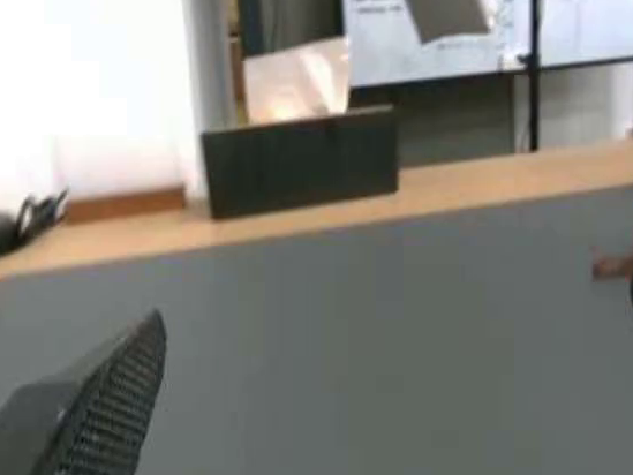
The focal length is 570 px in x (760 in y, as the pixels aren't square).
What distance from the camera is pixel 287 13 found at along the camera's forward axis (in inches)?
113.73

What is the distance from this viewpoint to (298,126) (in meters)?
0.67

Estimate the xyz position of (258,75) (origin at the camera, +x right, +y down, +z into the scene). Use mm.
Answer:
(-69, -150, 704)

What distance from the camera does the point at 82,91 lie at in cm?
81.5

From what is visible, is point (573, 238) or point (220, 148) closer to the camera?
point (573, 238)

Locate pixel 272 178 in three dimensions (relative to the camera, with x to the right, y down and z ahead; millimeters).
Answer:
(-51, -53, 691)

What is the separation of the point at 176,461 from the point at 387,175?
18.64 inches

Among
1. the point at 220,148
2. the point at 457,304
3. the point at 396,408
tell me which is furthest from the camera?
the point at 220,148

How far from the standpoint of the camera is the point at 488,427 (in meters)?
0.24

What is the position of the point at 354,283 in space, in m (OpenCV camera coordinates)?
(0.028, 0.025, 0.402)

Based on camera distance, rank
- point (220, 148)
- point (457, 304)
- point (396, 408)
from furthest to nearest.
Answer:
point (220, 148), point (457, 304), point (396, 408)

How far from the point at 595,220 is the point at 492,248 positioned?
126mm

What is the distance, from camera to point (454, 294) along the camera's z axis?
0.37 m

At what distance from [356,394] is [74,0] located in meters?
0.69

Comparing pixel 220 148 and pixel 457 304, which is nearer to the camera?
pixel 457 304

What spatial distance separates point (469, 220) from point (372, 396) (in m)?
0.29

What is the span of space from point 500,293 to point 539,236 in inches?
4.92

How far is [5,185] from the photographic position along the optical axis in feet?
2.74

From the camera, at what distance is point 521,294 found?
370 millimetres

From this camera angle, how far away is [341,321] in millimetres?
349

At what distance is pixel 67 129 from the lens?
0.82 meters

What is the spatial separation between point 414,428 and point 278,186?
468 millimetres

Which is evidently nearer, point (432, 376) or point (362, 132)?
point (432, 376)
